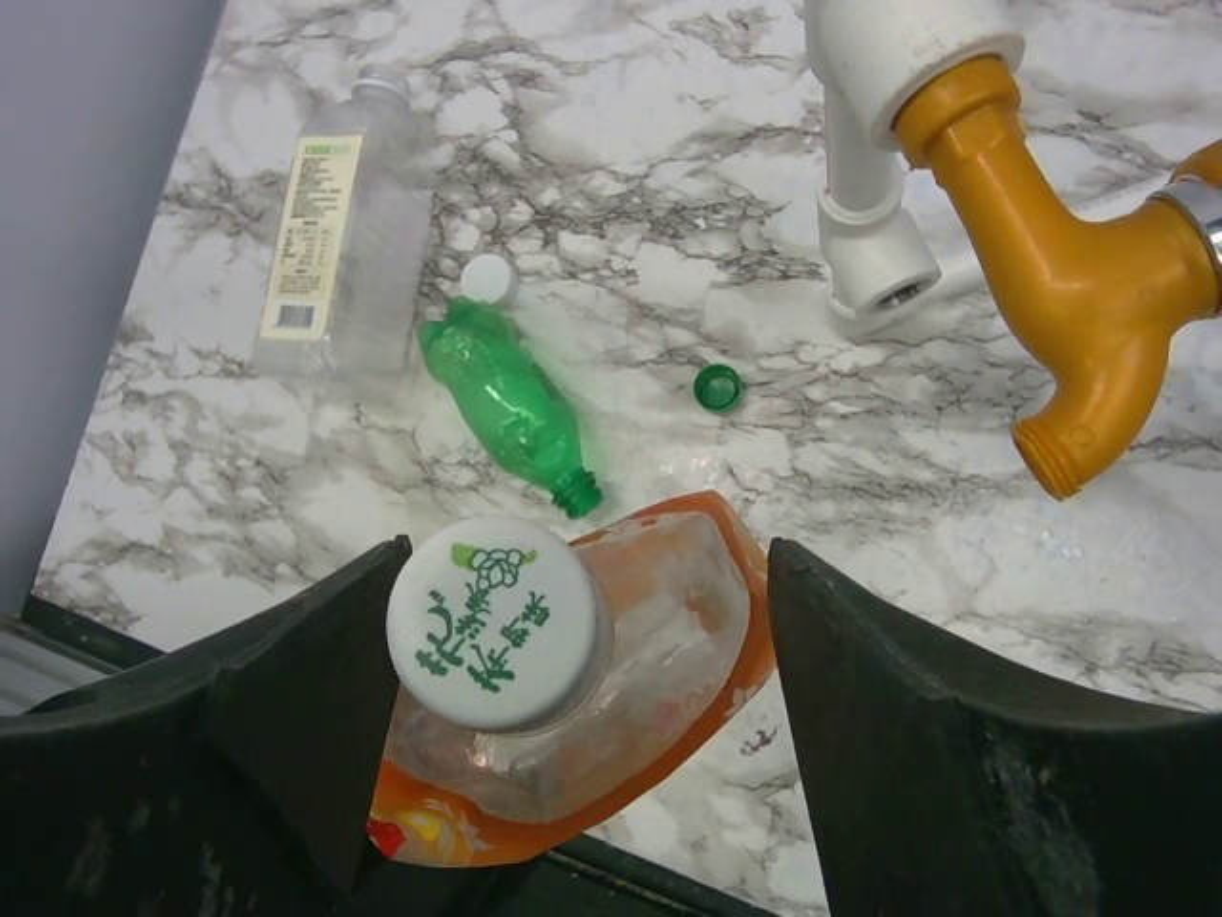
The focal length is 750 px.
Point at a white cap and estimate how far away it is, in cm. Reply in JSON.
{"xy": [499, 629], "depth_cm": 10.2}
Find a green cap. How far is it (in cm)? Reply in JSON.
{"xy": [718, 386], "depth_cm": 47.2}
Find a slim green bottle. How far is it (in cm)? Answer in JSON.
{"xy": [510, 405], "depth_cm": 46.0}
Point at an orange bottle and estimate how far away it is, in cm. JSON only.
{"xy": [566, 669], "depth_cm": 10.1}
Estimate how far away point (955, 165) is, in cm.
17.0
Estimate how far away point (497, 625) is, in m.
0.102
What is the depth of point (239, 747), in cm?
8.2
